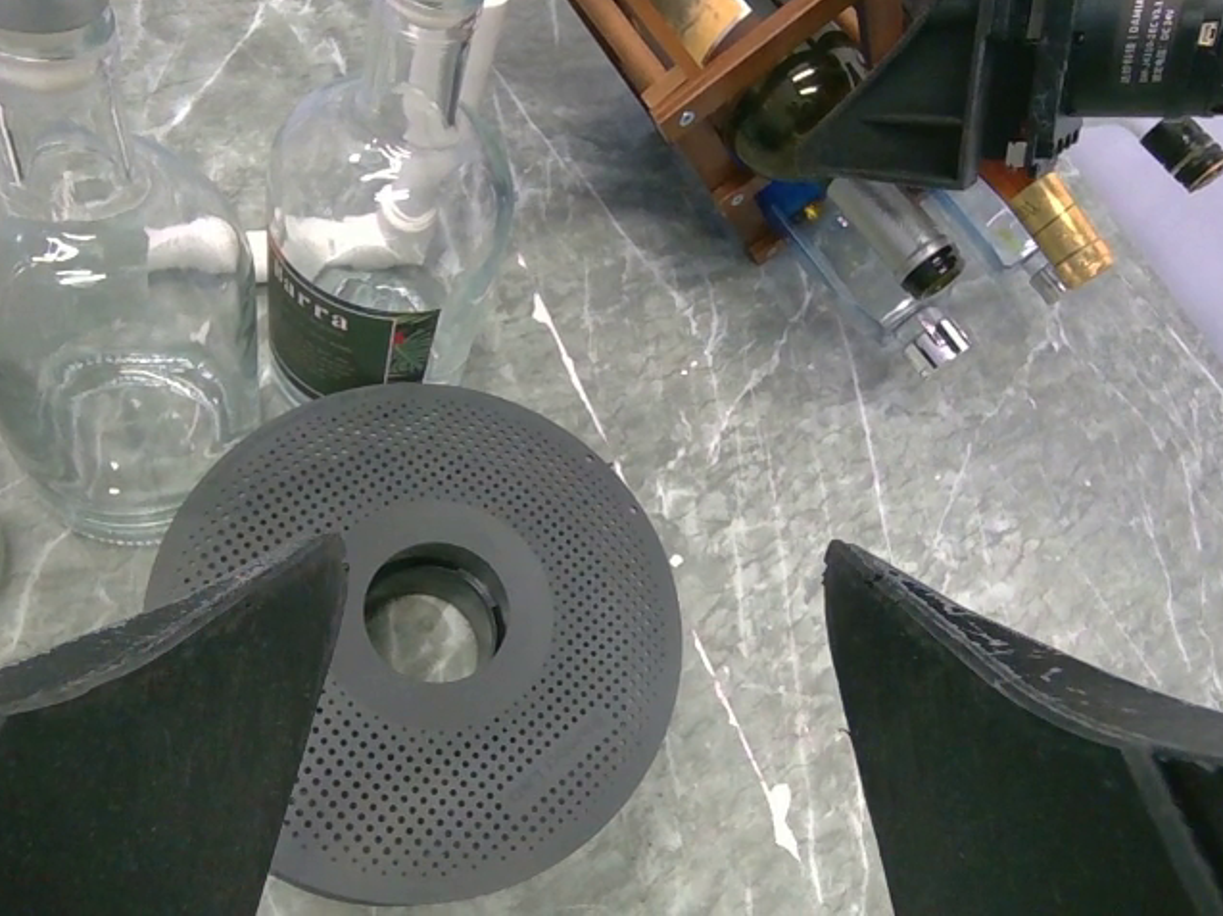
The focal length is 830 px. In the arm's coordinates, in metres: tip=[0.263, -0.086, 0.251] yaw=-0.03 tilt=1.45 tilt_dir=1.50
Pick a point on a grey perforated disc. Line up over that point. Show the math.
Grey perforated disc: at (467, 776)
Going straight down, the gripper lands at: (435, 754)
Gap right in the picture: about 0.012 m
Gap up in the picture: about -0.006 m
Picture right, in the arm's axes = (cos(yaw), sin(yaw)) = (cos(-0.03), sin(-0.03)) = (1.000, -0.030)
Picture up, in the arm's axes = (-sin(yaw), cos(yaw)) = (0.030, 1.000)
Move = gap right * picture right + gap up * picture up = 0.012 * (1.000, -0.030) + (-0.006) * (0.030, 1.000) = (0.012, -0.006) m
New position = tip + move = (0.263, -0.086) + (0.012, -0.006) = (0.275, -0.092) m
Distance to move = sqrt(0.012^2 + (-0.006)^2) = 0.013 m
Already lined up (within 0.02 m)? 0.013 < 0.02, so yes
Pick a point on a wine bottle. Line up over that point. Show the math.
Wine bottle: at (83, 254)
Going straight down, the gripper lands at: (435, 754)
Gap right in the picture: about -0.127 m
Gap up in the picture: about 0.105 m
Picture right, in the arm's axes = (cos(yaw), sin(yaw)) = (cos(-0.03), sin(-0.03)) = (1.000, -0.030)
Picture up, in the arm's axes = (-sin(yaw), cos(yaw)) = (0.030, 1.000)
Move = gap right * picture right + gap up * picture up = -0.127 * (1.000, -0.030) + 0.105 * (0.030, 1.000) = (-0.124, 0.109) m
New position = tip + move = (0.263, -0.086) + (-0.124, 0.109) = (0.139, 0.023) m
Distance to move = sqrt((-0.124)^2 + 0.109^2) = 0.165 m
Already lined up (within 0.02 m)? 0.165 >= 0.02, so no
